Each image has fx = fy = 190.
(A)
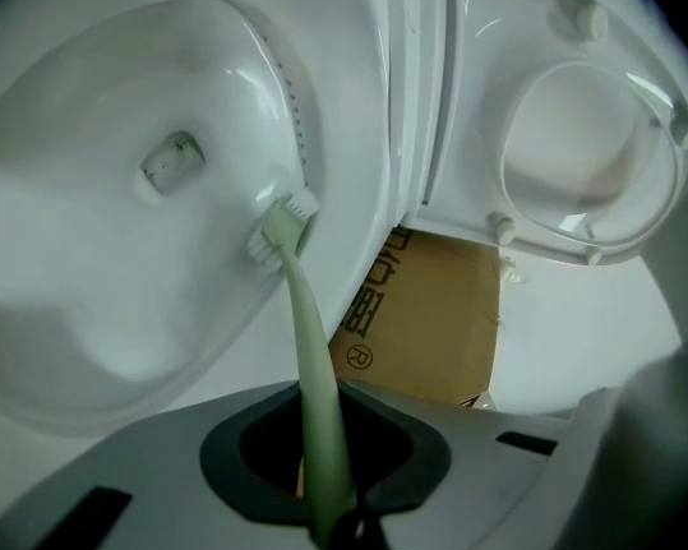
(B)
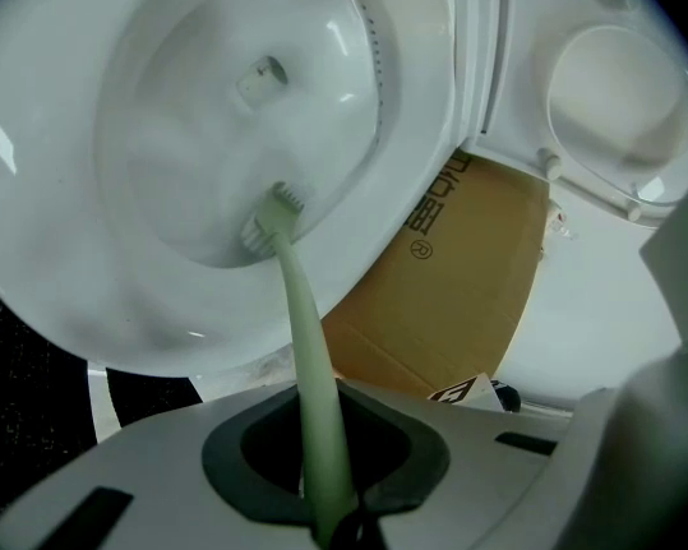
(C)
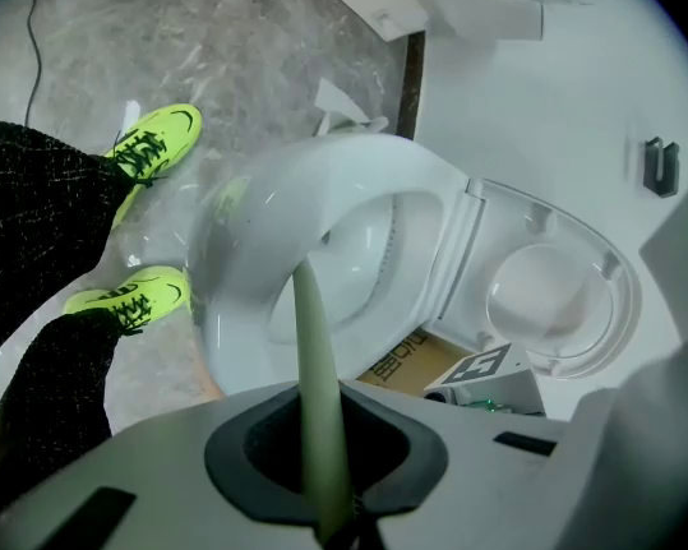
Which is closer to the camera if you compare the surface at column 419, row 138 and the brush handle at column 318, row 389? the brush handle at column 318, row 389
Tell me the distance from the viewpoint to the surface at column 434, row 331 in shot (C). about 51 centimetres
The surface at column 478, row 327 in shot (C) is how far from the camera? about 45 centimetres
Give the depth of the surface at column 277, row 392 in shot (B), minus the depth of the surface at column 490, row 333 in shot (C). -34 centimetres
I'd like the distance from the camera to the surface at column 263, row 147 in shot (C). about 45 centimetres
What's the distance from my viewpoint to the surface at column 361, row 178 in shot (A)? about 22 centimetres
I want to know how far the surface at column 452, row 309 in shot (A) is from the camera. about 29 centimetres
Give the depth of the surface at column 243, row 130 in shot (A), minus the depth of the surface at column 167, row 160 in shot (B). 6 centimetres
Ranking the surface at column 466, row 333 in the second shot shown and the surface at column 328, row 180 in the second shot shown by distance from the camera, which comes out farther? the surface at column 328, row 180 in the second shot shown
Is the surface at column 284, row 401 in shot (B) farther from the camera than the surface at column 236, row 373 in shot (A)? no
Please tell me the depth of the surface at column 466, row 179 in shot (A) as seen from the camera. about 25 centimetres
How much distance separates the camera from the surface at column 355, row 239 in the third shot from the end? about 25 centimetres
